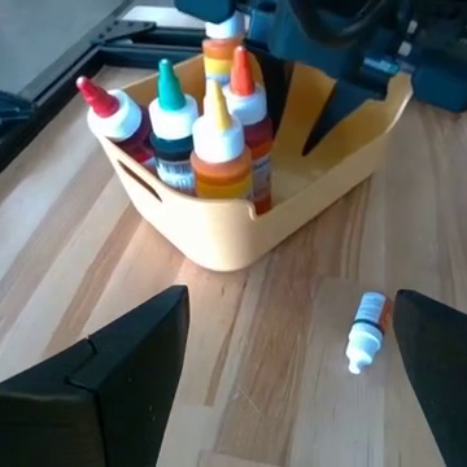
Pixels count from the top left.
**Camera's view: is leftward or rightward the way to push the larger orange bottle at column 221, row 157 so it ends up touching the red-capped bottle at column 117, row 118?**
Leftward.

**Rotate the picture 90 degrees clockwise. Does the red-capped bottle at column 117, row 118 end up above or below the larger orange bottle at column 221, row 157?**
Above.

